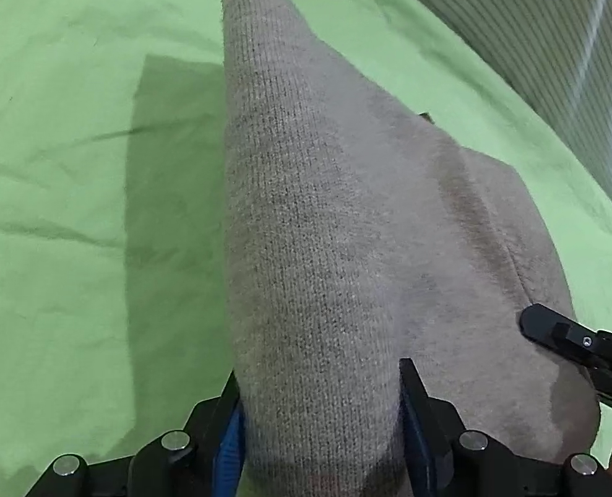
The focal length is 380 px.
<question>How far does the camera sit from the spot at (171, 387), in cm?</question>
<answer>12.7 cm</answer>
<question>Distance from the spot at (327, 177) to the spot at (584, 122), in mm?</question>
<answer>514 mm</answer>
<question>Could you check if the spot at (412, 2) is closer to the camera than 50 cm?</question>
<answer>Yes</answer>
